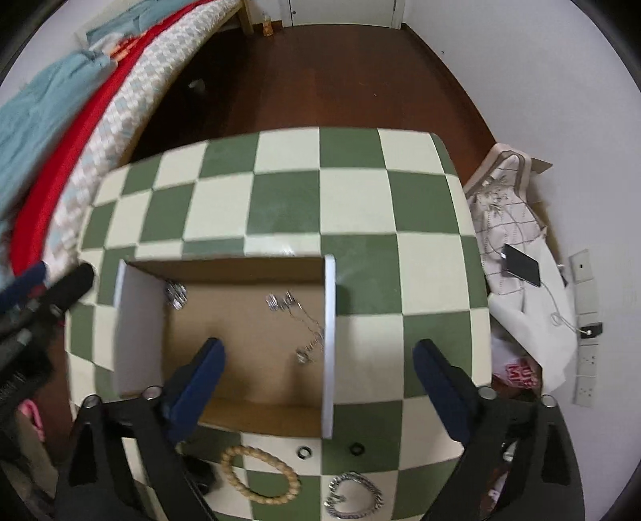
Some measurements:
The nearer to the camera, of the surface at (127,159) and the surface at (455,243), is the surface at (455,243).
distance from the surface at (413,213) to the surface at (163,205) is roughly 28.9 cm
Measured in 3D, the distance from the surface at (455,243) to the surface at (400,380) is 14.7 cm.
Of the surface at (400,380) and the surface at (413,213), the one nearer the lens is the surface at (400,380).
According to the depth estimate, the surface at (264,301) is 21.7 cm from the camera.
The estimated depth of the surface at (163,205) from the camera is 25.2 cm.
